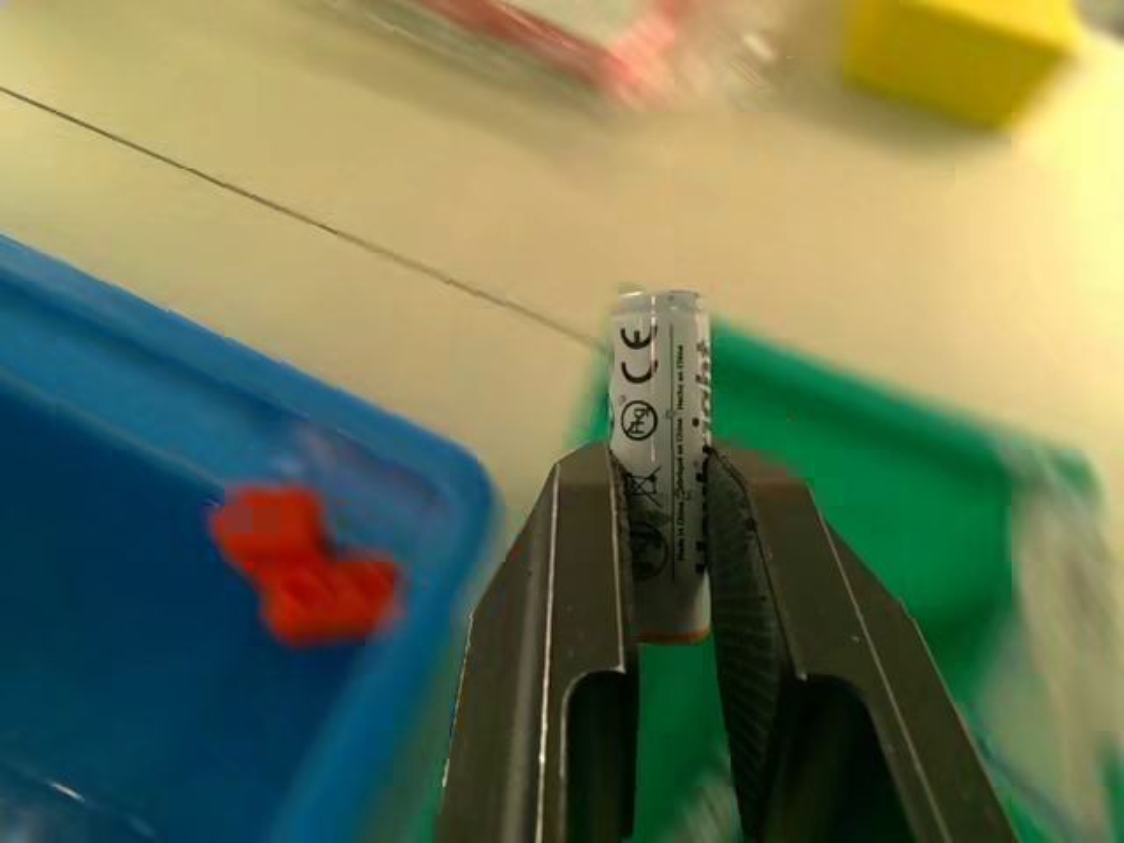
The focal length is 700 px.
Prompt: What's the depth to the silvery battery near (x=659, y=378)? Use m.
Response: around 0.089 m

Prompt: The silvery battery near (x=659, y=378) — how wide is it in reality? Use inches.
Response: around 0.4 in

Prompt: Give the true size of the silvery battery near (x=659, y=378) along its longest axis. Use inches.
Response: around 1.7 in

